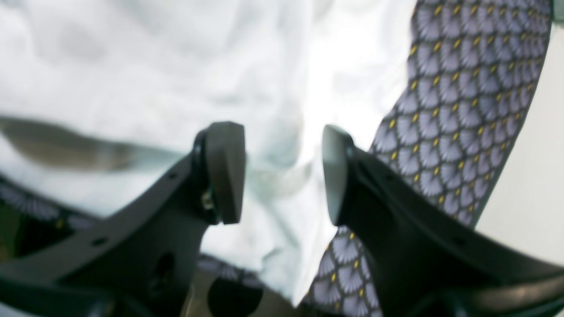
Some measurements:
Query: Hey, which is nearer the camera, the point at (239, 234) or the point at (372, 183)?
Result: point at (372, 183)
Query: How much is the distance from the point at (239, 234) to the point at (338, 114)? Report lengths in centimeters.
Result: 11.3
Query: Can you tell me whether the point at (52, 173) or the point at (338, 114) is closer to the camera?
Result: point at (52, 173)
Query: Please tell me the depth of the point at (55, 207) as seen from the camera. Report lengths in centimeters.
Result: 12.8
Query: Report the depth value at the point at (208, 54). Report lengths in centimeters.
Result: 14.3
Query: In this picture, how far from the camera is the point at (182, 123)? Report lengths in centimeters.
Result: 14.4
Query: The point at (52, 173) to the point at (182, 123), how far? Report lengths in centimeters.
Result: 6.9
